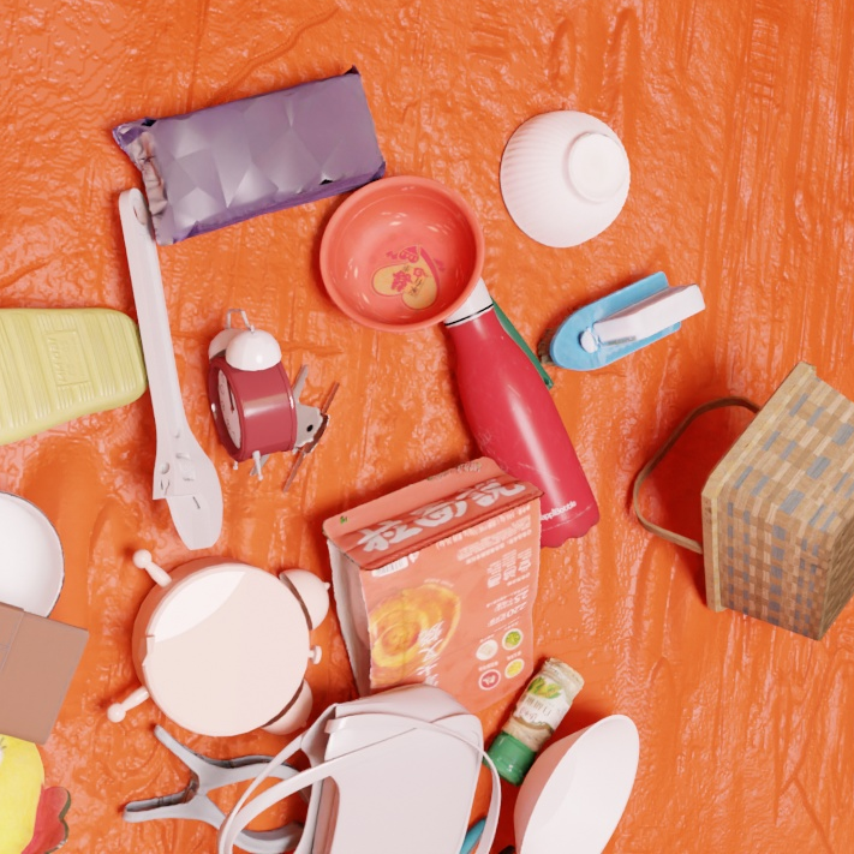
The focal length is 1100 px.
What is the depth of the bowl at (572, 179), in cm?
94.6
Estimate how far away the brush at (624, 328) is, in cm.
95.6
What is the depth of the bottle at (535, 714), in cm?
95.6
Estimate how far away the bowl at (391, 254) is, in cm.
88.0
